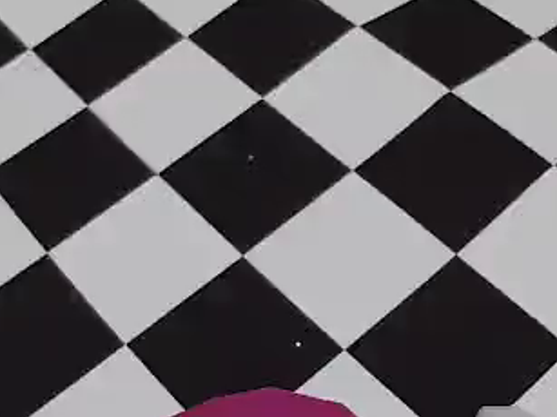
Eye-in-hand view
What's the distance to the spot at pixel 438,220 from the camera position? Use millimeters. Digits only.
132
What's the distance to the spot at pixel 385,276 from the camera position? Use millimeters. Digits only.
128
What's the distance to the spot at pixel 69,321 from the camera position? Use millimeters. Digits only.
128
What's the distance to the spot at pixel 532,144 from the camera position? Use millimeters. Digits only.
138
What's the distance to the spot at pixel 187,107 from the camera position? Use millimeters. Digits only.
150
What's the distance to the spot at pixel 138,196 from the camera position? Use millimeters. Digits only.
140
